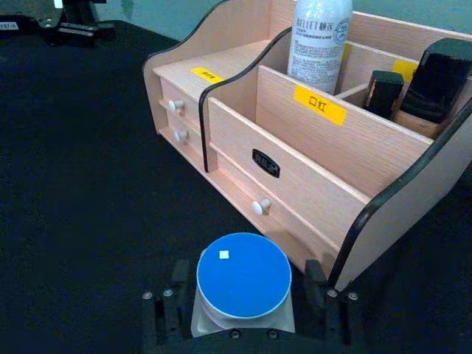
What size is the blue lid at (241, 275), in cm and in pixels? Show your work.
Real span ~ 5.4 cm
Endpoints: (197, 275), (290, 275)
Apparent span = 290 - 197 = 93 px
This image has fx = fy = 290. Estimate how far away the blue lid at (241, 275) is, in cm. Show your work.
Distance = focal length * real span / apparent span = 290 * 5.4 / 93 = 16.8 cm
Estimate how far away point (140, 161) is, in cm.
33.4
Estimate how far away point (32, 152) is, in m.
0.349
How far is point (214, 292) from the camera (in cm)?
15.4
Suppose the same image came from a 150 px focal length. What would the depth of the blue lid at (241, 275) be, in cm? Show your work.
Distance = focal length * real span / apparent span = 150 * 5.4 / 93 = 8.7 cm
